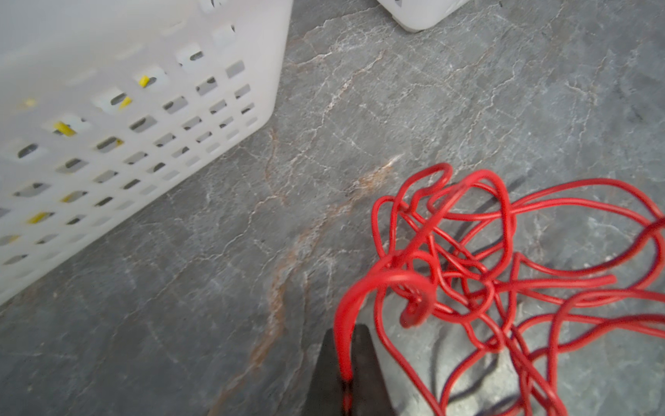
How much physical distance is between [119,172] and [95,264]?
62 mm

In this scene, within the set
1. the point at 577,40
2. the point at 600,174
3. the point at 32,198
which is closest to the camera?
the point at 32,198

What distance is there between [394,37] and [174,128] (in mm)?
146

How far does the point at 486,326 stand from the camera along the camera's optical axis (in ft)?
0.404

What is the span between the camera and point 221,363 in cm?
11.9

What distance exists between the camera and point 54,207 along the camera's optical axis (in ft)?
0.288

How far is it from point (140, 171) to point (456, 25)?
203 mm

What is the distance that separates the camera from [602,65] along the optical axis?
16.7cm

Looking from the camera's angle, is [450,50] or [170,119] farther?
[450,50]

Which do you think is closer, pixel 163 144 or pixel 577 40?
pixel 163 144

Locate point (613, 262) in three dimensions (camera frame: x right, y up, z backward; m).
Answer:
(0.144, -0.026, -0.129)

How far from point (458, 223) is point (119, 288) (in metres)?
0.168

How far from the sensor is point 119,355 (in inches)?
4.69

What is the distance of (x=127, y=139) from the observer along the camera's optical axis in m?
0.083

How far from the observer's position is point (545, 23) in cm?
17.5

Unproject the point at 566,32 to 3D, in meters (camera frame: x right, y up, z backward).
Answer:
(0.166, 0.117, -0.173)

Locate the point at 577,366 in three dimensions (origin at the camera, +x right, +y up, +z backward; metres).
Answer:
(0.115, -0.069, -0.121)

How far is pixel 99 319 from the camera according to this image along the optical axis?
0.123 meters

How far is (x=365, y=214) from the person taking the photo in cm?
13.7

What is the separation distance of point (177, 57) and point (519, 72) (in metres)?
0.194

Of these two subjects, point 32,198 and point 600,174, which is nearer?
point 32,198

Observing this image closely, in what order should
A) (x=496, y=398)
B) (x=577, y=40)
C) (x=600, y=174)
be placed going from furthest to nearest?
(x=577, y=40)
(x=600, y=174)
(x=496, y=398)

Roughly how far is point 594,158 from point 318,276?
17.5 cm
